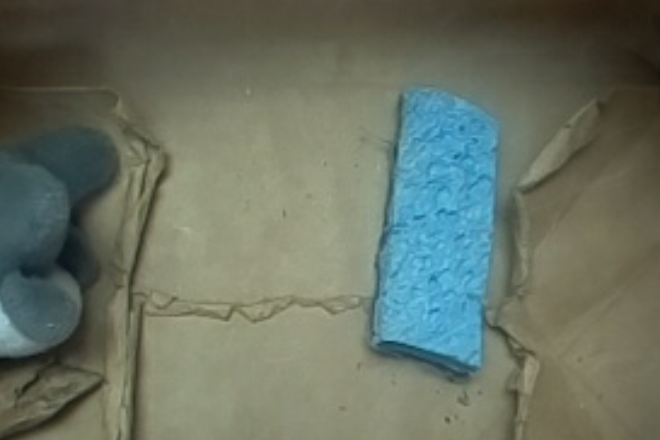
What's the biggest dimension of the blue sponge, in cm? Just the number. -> 6.4
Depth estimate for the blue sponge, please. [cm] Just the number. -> 18.9
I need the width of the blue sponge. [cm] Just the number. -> 2.7
